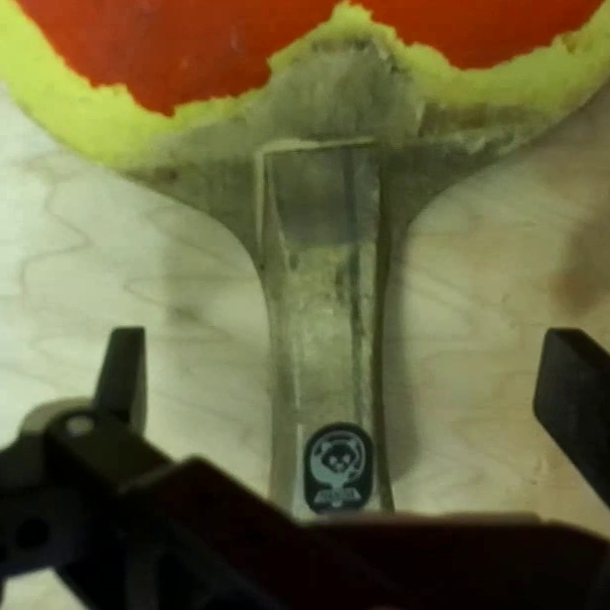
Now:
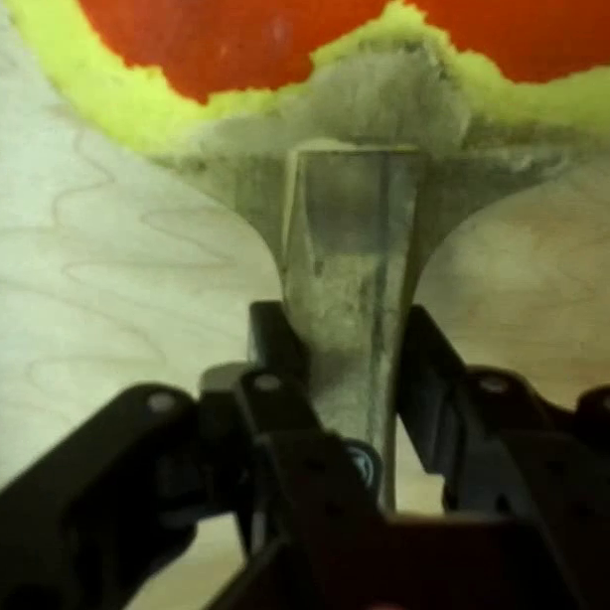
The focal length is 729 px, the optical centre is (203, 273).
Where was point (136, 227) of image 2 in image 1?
[116, 295]
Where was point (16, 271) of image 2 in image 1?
out of view
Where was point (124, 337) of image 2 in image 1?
hidden
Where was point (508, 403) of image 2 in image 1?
on the gripper
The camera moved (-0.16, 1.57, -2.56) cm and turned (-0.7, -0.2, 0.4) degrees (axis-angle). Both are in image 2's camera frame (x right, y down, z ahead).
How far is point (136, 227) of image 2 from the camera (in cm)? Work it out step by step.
Match in image 1: (116, 295)
Lens distortion: small
With the camera's turn undone = (116, 295) rotated by (0.7, 0.2, -0.4) degrees = (119, 287)
Disparity in y = 287 - 227 = 60 px
Pixels from centre = 287 - 273 = 14 px
Depth = (focal length · move down - pixels from centre · move ahead) / disparity = (729 · 1.57 - 14 · (-2.56)) / 60 = (1144.53 - (-35.84)) / 60 = 1180.37 / 60 = 19.7 cm
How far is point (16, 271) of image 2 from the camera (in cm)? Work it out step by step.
Match in image 1: out of view, so can't triangulate
Depth ≈ 19.9 cm
